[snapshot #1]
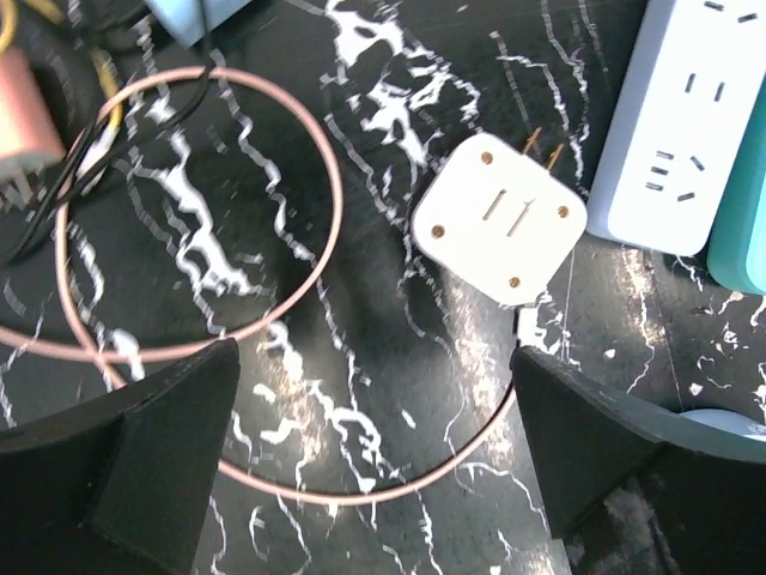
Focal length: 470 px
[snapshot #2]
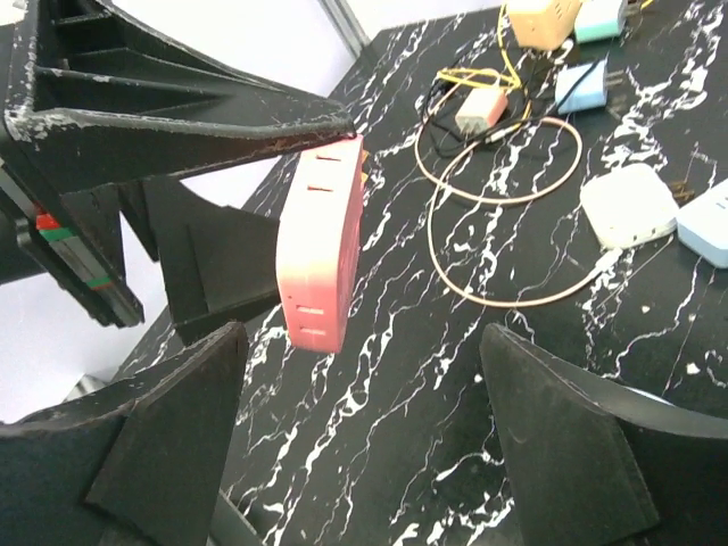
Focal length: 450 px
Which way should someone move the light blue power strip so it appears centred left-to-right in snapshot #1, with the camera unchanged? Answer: left
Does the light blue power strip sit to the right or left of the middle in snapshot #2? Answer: right
